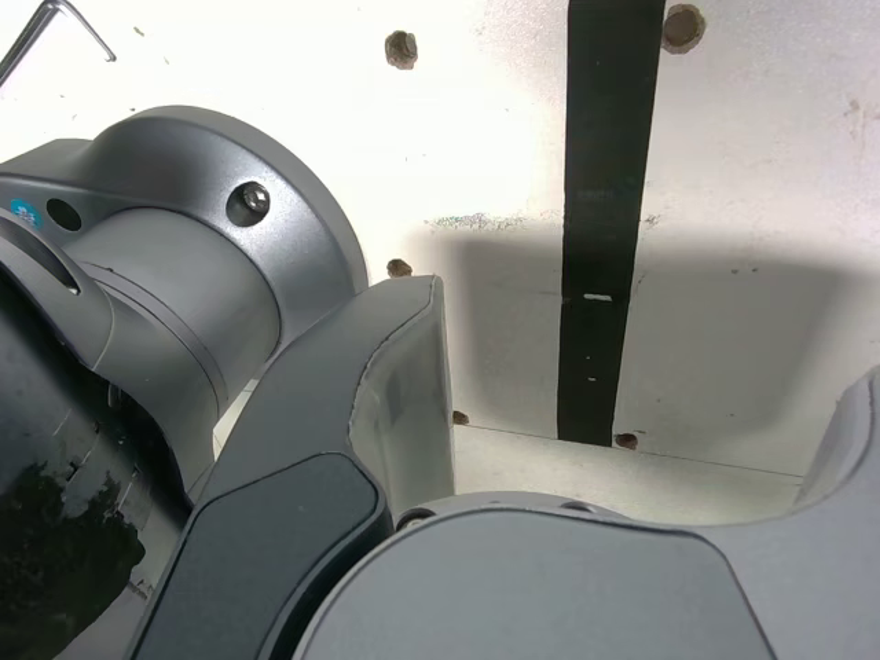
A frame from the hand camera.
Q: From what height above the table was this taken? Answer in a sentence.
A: It's 13.8 centimeters up.
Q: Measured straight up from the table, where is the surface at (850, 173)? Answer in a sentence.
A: Its height is 0.0 centimeters.
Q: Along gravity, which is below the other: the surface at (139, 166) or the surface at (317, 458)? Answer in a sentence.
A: The surface at (139, 166) is lower.
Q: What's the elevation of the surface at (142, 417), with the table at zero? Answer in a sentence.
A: Its height is 7.8 centimeters.
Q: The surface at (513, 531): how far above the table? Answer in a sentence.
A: Its height is 10.7 centimeters.
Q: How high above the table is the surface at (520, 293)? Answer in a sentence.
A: It's 0.0 centimeters up.
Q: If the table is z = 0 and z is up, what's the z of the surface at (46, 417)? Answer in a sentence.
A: Its height is 9.5 centimeters.
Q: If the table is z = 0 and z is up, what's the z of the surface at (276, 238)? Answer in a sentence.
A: Its height is 1.7 centimeters.
